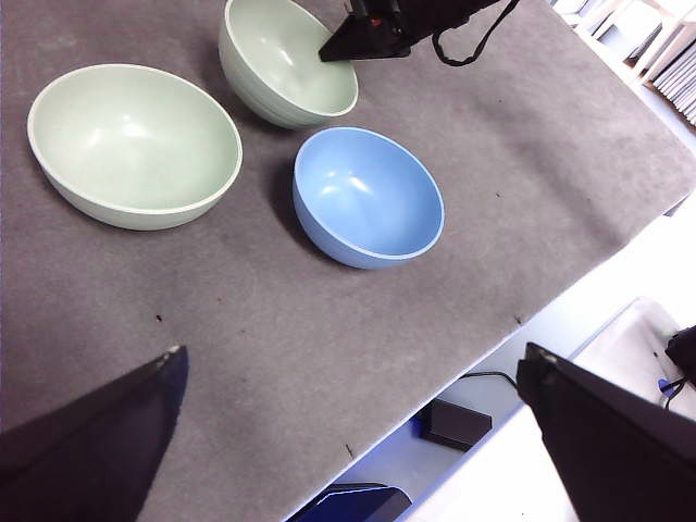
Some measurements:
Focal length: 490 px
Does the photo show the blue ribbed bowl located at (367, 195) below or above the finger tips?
Above.

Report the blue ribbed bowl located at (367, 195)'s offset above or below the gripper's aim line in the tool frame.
3.5 cm down.

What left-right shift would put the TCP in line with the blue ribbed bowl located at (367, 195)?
1.1 cm to the right.

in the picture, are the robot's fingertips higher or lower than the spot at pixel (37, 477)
Higher.

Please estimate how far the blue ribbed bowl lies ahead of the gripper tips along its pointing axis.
35.4 cm.

